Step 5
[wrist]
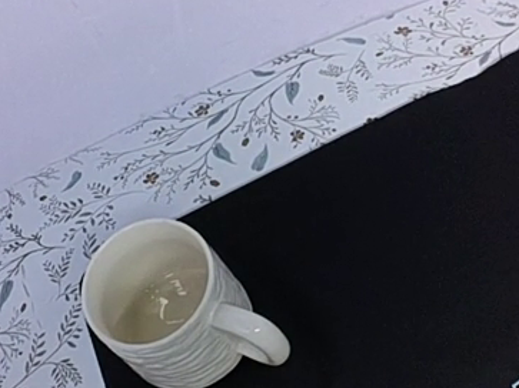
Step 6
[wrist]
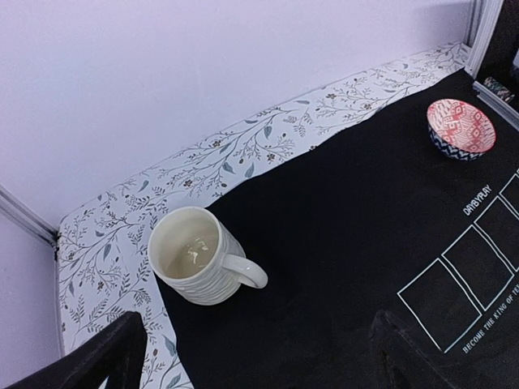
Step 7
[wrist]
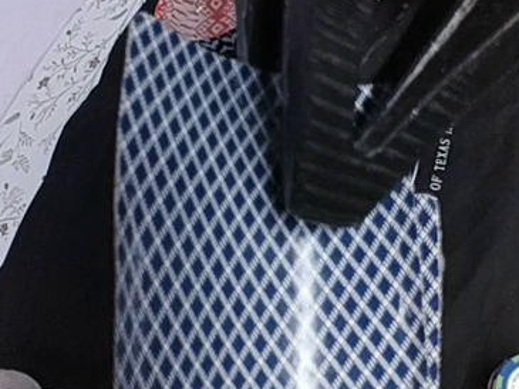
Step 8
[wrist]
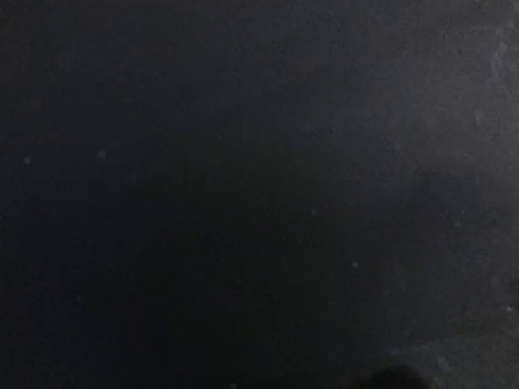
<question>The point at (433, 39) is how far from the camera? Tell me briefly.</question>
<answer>Close to 0.087m.</answer>
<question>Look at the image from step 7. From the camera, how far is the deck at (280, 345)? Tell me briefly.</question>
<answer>Depth: 0.073m.</answer>
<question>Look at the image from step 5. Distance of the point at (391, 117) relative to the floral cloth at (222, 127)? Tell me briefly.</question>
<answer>Straight line: 0.162m.</answer>
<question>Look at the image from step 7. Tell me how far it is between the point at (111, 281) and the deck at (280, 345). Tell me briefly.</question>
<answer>About 0.334m apart.</answer>
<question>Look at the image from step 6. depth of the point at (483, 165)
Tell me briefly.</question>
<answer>Approximately 0.338m.</answer>
